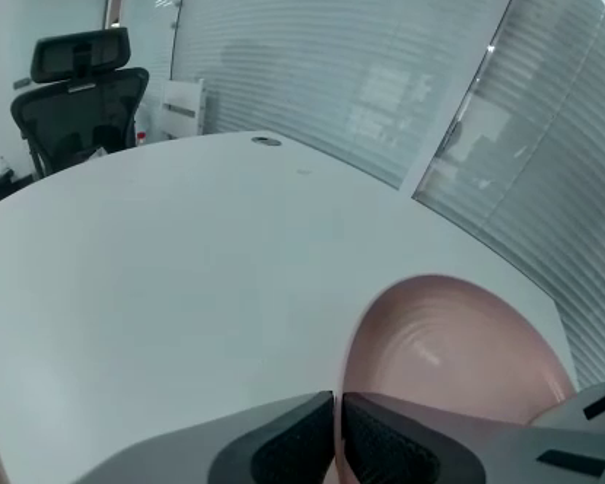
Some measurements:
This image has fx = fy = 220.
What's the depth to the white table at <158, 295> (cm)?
14.0 cm
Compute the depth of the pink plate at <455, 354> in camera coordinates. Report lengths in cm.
12.8 cm
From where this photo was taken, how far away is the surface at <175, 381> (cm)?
9.9 cm
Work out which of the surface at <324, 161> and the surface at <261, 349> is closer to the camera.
the surface at <261, 349>
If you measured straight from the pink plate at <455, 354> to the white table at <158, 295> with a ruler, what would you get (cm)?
22.4 cm
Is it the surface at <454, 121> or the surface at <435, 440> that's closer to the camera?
the surface at <435, 440>
